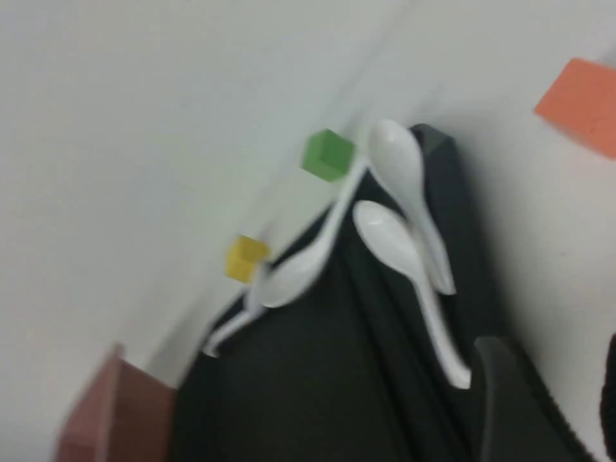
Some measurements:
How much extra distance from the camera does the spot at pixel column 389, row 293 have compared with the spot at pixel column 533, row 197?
Approx. 0.08 metres.

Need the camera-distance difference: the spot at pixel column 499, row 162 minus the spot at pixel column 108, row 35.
Approx. -0.21 metres.

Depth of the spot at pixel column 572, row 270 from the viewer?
Approx. 0.28 metres.

